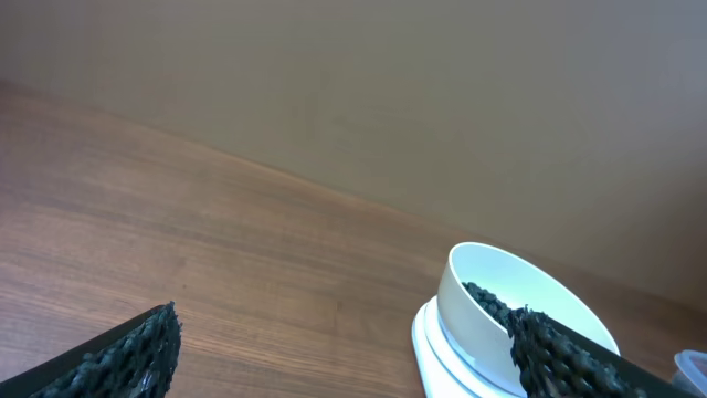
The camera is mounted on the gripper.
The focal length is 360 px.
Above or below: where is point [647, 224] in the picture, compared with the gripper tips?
above
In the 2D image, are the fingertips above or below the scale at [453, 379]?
above
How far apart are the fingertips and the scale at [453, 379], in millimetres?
approx. 273 millimetres
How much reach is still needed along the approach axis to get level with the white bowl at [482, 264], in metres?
approx. 0.267 metres
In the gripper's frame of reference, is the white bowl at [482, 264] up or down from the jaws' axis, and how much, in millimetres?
down: 176 millimetres
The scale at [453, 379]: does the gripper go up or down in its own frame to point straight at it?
down
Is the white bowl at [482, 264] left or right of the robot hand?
right
